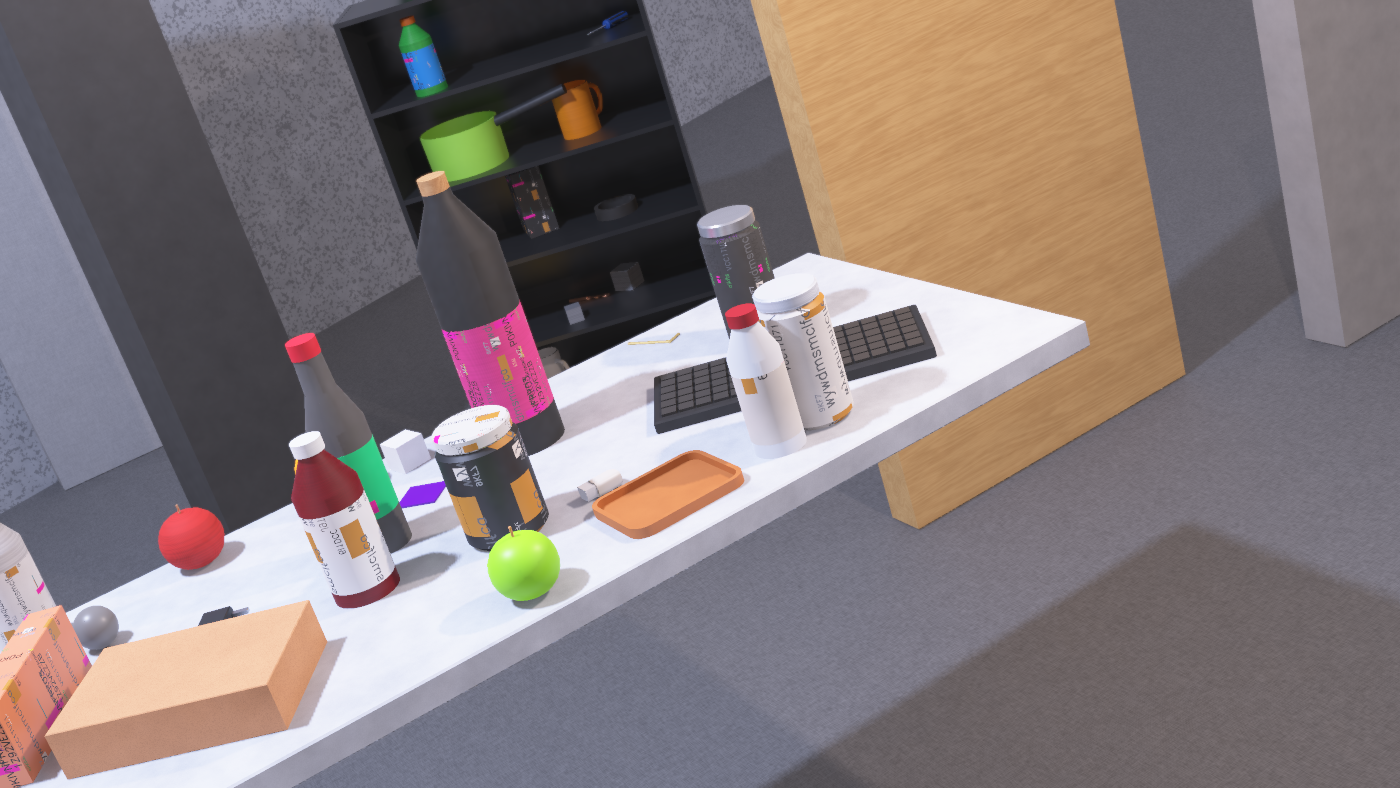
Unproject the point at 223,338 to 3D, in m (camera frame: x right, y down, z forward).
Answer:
(-0.887, -0.103, 3.114)

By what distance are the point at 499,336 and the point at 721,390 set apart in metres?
0.239

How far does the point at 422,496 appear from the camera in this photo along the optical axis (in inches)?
69.75

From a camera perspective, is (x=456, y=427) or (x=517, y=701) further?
(x=517, y=701)

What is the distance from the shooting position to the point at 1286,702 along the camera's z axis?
2145 mm

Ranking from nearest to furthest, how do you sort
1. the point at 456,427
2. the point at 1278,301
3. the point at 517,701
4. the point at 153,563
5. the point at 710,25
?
the point at 456,427 < the point at 517,701 < the point at 1278,301 < the point at 153,563 < the point at 710,25

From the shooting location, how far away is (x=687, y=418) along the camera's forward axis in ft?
5.710

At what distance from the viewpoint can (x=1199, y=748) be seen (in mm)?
2112

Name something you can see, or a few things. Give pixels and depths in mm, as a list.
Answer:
- bottle (340, 526): 1548 mm

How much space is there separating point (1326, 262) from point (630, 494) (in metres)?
1.766

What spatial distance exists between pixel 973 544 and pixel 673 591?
0.520 meters

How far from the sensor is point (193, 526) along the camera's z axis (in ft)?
5.719

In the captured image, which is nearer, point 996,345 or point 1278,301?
point 996,345

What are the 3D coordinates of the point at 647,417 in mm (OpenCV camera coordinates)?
(-56, 25, 1797)

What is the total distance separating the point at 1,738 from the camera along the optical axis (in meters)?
1.432

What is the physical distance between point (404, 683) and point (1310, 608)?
1410 millimetres

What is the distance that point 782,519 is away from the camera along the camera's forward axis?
2993 millimetres

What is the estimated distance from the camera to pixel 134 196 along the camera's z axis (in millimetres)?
2983
